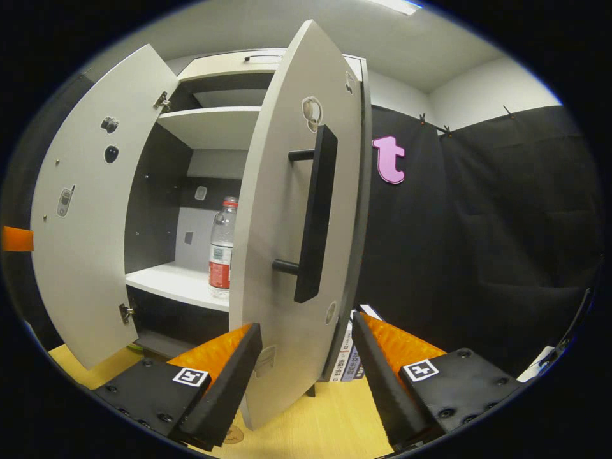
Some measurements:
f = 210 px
how far is it the bottle at (221,251) to the spot at pixel (207,280)
In inches, please. Answer in JSON.
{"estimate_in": 7.7}
How far is the spot at pixel (207,280) from me, looking through this camera in inches? Answer in JSON.
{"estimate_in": 18.9}
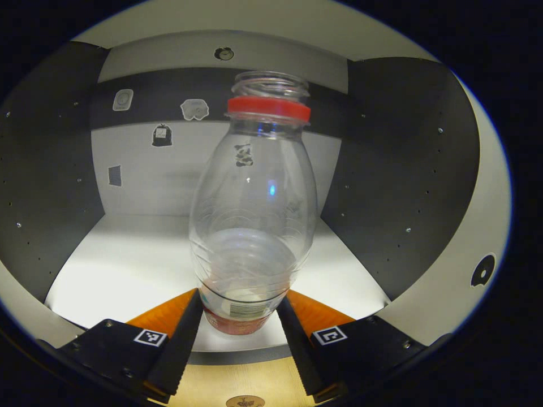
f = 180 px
how far is it the pale shelf at (125,260) to the spot at pixel (152,161)
In inches, please. Answer in JSON.
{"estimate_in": 7.5}
How far is the spot at pixel (133,125) from me, looking through this camera in inches? Answer in JSON.
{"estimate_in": 8.2}
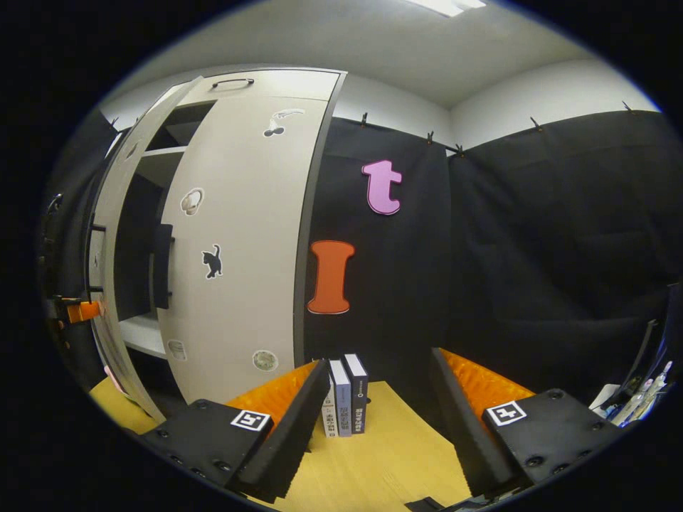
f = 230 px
how far is it the spot at pixel (548,221) to the spot at pixel (234,184)
In inches, please. Answer in JSON.
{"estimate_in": 39.2}
How far is the spot at pixel (548,221) from me, looking through this camera in inches? Answer in JSON.
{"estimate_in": 23.1}
